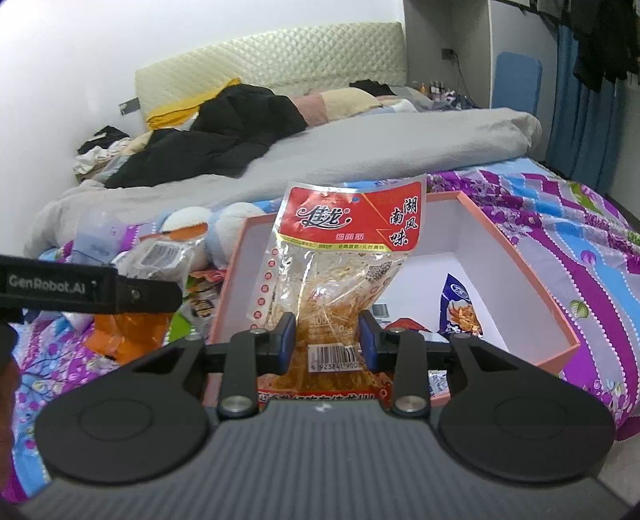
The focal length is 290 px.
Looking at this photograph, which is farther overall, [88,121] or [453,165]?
[88,121]

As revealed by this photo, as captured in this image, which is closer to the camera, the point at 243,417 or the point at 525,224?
the point at 243,417

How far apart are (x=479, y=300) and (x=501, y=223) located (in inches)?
8.61

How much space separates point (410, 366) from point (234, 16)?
6.824 ft

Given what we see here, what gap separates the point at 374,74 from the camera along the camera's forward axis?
1700mm

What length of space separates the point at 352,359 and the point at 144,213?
2.286ft

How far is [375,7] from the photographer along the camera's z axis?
1500 mm

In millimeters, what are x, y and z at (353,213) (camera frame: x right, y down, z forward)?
(17, -20, 175)

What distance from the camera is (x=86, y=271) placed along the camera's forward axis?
89 mm

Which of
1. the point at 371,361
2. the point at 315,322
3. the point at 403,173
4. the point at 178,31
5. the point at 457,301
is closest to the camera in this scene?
the point at 371,361

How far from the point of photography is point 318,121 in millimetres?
1098

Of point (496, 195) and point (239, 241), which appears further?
point (496, 195)

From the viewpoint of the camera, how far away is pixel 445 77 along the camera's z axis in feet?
5.817

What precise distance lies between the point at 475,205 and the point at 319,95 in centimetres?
97.5

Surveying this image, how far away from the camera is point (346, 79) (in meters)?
1.690

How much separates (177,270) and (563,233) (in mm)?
646

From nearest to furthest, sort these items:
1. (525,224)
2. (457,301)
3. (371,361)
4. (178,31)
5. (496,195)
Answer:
(371,361), (457,301), (525,224), (496,195), (178,31)

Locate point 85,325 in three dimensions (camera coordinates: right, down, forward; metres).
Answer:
(-0.454, 0.149, 0.413)

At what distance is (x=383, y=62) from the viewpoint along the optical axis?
65.57 inches

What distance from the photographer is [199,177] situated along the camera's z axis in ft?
2.449

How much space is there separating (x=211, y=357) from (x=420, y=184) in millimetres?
152

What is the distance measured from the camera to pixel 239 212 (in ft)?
1.546

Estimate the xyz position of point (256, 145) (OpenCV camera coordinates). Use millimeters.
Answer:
(-207, -304, 844)
